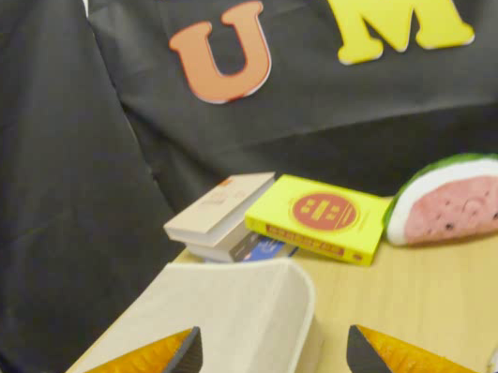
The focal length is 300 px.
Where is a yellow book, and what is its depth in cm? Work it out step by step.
Location: (312, 215)
Endpoints: (255, 202), (381, 233)
Size in pixels = √((381 − 255)² + (233 − 202)²) = 130 px
Physical size ≈ 26.0 cm
Distance from the camera = focal length × physical size ÷ size in pixels = 300 × 26.0 ÷ 130 = 60.0 cm
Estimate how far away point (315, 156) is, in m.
0.824
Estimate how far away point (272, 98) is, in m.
0.789
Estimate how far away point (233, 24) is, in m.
0.715
